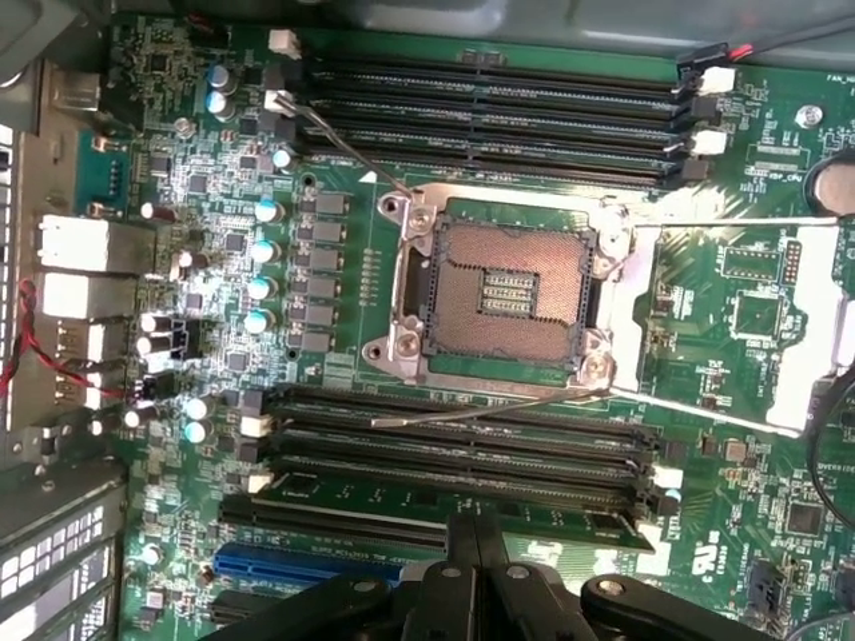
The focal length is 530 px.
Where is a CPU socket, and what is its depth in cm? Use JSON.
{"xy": [508, 286], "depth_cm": 19.7}
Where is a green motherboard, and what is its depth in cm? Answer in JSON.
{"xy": [748, 322], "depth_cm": 19.4}
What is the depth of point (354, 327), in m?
0.203
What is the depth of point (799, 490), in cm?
19.7
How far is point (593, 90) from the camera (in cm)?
18.9
